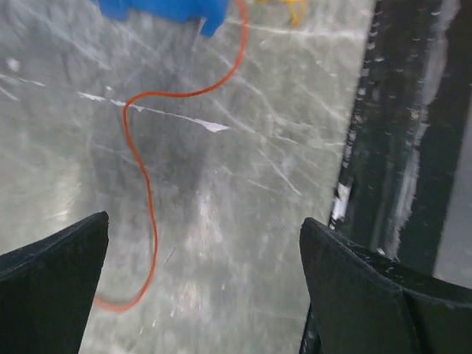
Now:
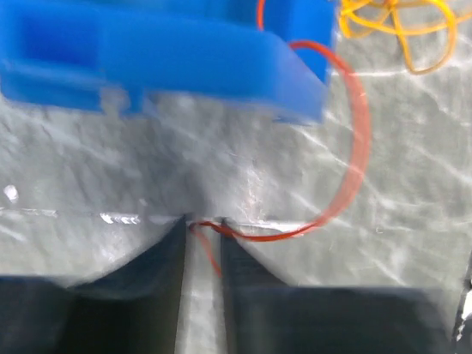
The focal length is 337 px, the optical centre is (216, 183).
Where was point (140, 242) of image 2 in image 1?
[102, 116]
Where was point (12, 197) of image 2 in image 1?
[12, 67]
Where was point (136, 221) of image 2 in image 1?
[101, 101]
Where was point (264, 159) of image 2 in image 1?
[197, 73]
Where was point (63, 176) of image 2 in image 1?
[54, 59]
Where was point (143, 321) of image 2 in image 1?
on the gripper
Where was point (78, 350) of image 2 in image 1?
on the gripper
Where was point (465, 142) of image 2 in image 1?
[333, 87]
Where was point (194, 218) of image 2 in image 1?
[143, 105]
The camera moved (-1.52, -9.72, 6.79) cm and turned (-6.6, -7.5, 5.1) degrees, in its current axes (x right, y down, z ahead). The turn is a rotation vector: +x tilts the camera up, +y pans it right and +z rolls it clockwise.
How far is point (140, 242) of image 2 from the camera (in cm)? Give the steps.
Same point in image 1: (102, 116)
Lens distortion: small
With the camera's turn undone = (102, 116) rotated by (6.6, 7.5, -5.1) degrees = (140, 86)
Disparity in y = 86 - 242 = -156 px
Pixels from centre = 86 - 183 = -97 px
Depth = (focal length * move down - pixels from centre * move ahead) / disparity = (337 * (-9.72) - (-97) * 6.79) / (-156) = (-3275.64 - (-658.63)) / (-156) = -2617.01 / (-156) = 16.8 cm
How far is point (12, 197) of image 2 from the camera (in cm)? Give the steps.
Same point in image 1: (12, 67)
Lens distortion: small
With the camera's turn undone = (12, 67) rotated by (6.6, 7.5, -5.1) degrees = (50, 48)
Disparity in y = 48 - 197 = -149 px
Pixels from centre = 48 - 183 = -135 px
Depth = (focal length * move down - pixels from centre * move ahead) / disparity = (337 * (-9.72) - (-135) * 6.79) / (-149) = (-3275.64 - (-916.65)) / (-149) = -2358.99 / (-149) = 15.8 cm
